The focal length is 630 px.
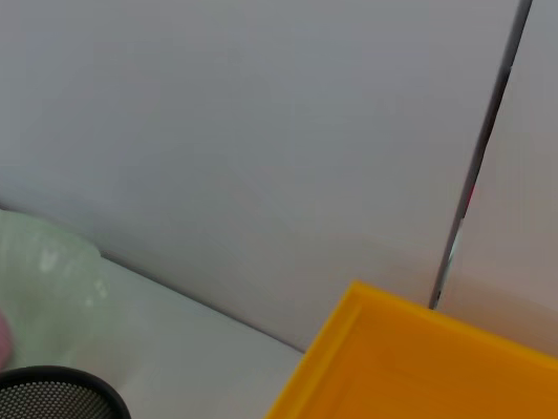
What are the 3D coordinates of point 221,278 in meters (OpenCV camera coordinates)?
(-0.041, 0.050, 0.457)

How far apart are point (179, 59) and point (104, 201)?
0.151m

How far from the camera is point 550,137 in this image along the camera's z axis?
0.941 feet

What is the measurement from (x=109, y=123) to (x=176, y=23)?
0.335 feet

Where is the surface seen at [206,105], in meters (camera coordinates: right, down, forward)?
(-0.044, -0.063, 0.385)

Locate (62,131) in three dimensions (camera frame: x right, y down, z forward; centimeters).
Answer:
(-15.6, -5.6, 46.7)

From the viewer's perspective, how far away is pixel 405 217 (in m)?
0.350

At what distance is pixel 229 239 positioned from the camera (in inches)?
17.06

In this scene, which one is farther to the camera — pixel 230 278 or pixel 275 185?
pixel 230 278

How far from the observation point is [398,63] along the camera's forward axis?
0.308 meters

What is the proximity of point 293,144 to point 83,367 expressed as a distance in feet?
0.650

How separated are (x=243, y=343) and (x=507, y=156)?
22.8cm

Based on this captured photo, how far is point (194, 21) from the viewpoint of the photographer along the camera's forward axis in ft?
1.179

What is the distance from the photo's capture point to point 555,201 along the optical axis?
0.300 metres

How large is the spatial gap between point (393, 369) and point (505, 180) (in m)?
0.115

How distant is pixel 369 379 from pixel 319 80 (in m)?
0.165

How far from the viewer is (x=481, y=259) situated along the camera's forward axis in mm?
336

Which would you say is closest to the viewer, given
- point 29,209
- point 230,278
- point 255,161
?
point 255,161

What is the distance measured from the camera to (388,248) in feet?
1.199

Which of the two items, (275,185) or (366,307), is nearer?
(366,307)

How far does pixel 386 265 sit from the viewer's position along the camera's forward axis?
372 mm

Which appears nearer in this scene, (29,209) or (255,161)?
(255,161)

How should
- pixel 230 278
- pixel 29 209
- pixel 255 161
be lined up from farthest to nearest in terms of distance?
1. pixel 29 209
2. pixel 230 278
3. pixel 255 161
